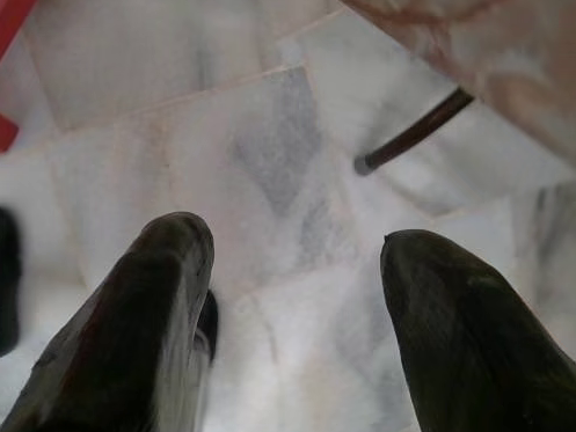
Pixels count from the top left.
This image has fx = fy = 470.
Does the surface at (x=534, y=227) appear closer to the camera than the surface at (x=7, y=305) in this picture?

No.

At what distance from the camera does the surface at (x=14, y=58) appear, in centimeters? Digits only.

58.5

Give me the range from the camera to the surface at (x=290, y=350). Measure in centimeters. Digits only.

64.2

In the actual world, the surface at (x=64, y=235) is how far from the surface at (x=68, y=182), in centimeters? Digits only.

7.1

